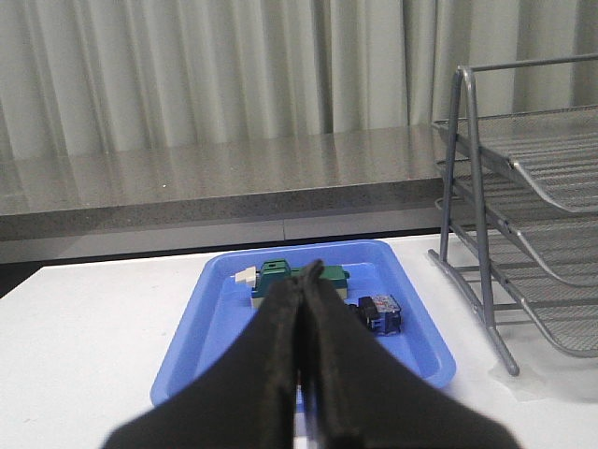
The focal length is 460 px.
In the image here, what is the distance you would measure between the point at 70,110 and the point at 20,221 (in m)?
0.60

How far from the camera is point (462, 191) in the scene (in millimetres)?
527

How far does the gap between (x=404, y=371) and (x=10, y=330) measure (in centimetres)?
64.8

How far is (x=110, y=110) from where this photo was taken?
1261 millimetres

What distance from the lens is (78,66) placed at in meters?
1.25

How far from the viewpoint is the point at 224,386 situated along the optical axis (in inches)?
2.80

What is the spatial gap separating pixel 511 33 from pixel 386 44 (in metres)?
0.32

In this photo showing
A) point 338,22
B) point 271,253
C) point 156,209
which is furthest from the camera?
point 338,22

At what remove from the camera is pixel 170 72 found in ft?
4.07

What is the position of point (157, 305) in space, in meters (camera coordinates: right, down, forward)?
(-0.188, 0.134, 0.607)

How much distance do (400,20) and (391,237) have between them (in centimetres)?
67.9

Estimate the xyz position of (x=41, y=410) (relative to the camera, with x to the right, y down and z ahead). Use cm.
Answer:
(-24.1, 19.3, 43.1)

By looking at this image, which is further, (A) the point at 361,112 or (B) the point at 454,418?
(A) the point at 361,112

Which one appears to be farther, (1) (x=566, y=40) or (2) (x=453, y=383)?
(1) (x=566, y=40)

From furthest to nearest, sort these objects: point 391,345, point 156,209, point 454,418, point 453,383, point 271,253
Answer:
point 156,209 → point 271,253 → point 391,345 → point 453,383 → point 454,418

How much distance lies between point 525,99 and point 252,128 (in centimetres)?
75.7

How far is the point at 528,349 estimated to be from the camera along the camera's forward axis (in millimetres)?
445

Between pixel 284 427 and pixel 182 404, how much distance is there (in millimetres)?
16

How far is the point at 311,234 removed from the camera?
2.512 feet

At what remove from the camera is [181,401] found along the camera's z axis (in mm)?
67

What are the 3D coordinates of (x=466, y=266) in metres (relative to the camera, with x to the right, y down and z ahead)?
(0.222, 0.083, 0.611)

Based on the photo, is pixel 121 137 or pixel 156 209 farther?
pixel 121 137

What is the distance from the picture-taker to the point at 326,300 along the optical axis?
0.10 meters
